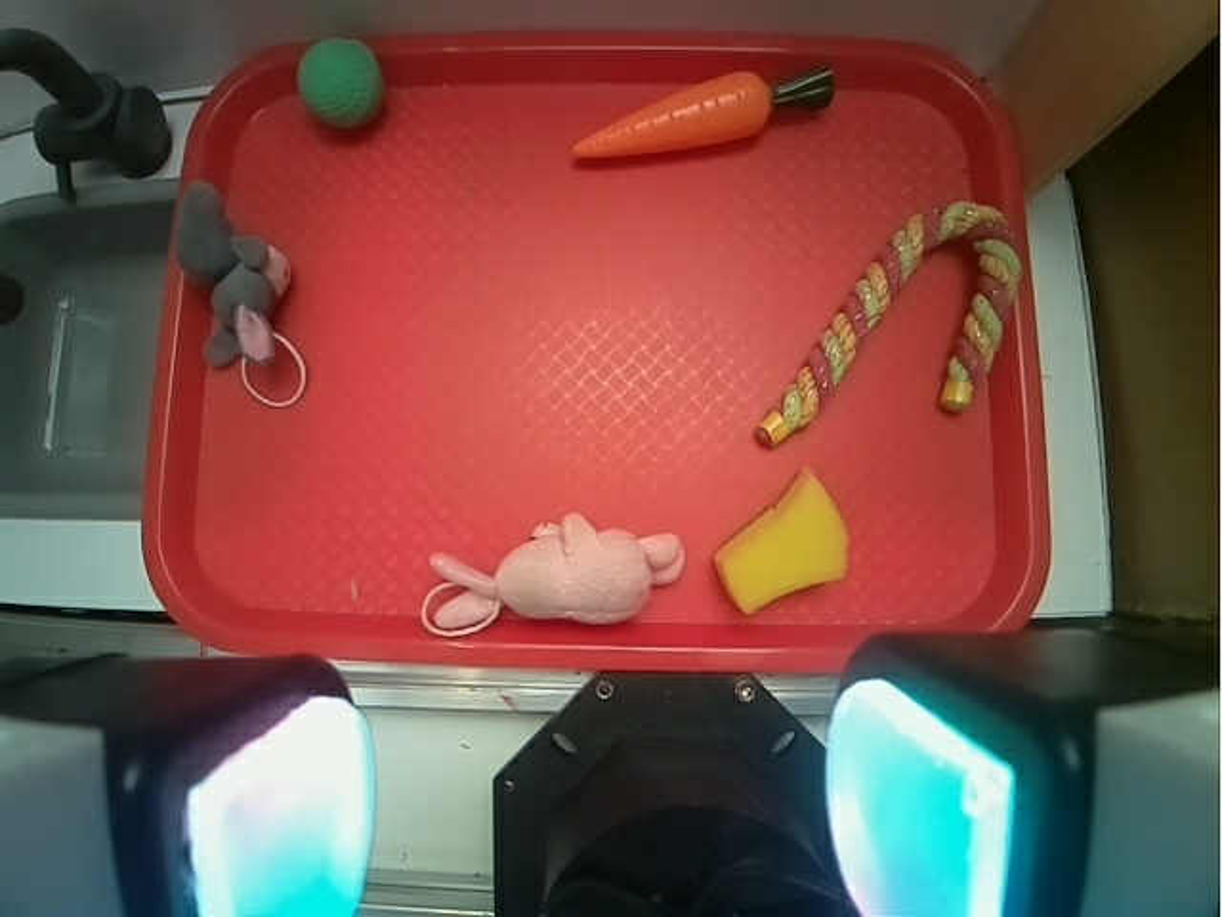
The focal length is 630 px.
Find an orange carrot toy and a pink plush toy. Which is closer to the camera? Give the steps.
Orange carrot toy: at (699, 121), depth ~ 30.7 cm
Pink plush toy: at (571, 574), depth ~ 27.5 cm
Comparison: 27.5 < 30.7
Closer: pink plush toy
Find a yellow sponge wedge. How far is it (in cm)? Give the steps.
Location: (783, 551)
Opposite edges: (736, 607), (837, 511)
Size in the image = sqrt((837 - 736)**2 + (607 - 511)**2) = 139 px
True size ~ 6.5 cm
Depth = focal length * true size / size in the image = 630 * 6.5 / 139 = 29.5 cm
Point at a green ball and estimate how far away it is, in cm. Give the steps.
Location: (338, 83)
Opposite edges: (298, 84), (382, 84)
Size in the image = 382 - 298 = 84 px
True size ~ 4.4 cm
Depth = focal length * true size / size in the image = 630 * 4.4 / 84 = 33.0 cm
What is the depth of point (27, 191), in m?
0.35
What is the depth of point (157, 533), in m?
0.30
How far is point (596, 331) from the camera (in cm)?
31.7
